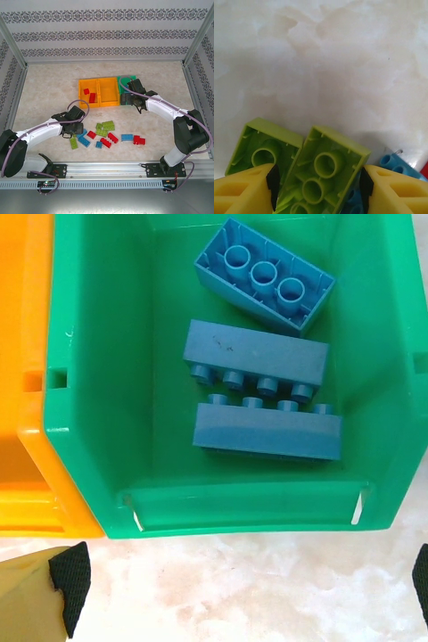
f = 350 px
claw alignment to the green bin located at <96, 392> (inches; positive means right and up): [-2.1, 1.2]
the green bin located at <96, 392> approach depth from fingertips (inches): 2.0
